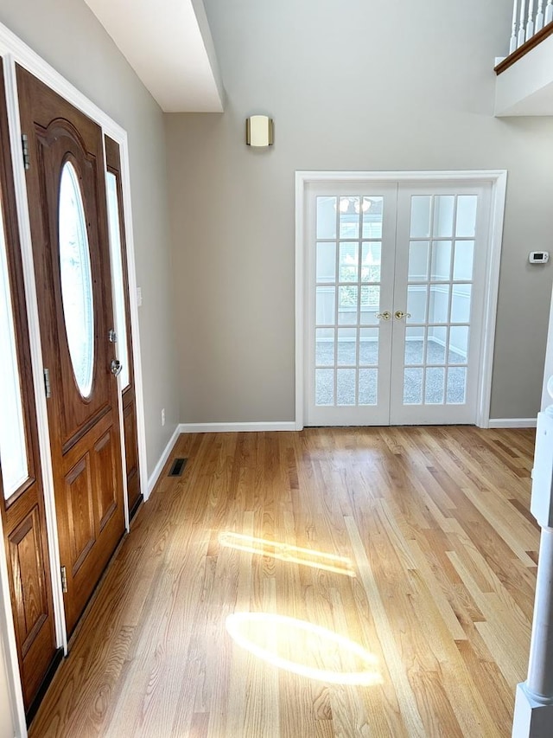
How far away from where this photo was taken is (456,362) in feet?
15.3

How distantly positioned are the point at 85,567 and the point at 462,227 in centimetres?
380

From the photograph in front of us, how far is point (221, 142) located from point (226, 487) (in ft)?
8.74

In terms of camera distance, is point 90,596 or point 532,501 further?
point 90,596

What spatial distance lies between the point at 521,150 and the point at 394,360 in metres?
1.95

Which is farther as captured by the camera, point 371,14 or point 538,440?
point 371,14

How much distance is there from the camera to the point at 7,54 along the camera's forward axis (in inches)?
63.1

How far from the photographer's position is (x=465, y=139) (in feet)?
13.8

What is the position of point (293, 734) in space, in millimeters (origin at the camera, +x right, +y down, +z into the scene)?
(54, 1175, 1698)

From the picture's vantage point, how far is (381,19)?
4.02 metres

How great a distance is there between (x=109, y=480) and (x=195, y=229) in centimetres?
236

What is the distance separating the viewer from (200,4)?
8.72 feet

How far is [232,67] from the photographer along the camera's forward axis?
405cm

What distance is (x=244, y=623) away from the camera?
2.22 metres

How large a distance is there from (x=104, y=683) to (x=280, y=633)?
689mm

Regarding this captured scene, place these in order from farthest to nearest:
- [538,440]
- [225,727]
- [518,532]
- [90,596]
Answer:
[518,532], [90,596], [225,727], [538,440]

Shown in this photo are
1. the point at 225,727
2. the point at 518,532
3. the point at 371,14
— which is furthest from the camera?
the point at 371,14

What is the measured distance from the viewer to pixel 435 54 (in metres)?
4.08

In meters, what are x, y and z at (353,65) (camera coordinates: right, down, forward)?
(0.60, -2.35, 4.08)

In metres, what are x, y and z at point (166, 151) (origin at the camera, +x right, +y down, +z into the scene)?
(-0.87, -1.72, 4.18)

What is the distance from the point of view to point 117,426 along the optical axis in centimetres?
282

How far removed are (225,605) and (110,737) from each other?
0.74m

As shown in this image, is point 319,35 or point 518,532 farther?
point 319,35
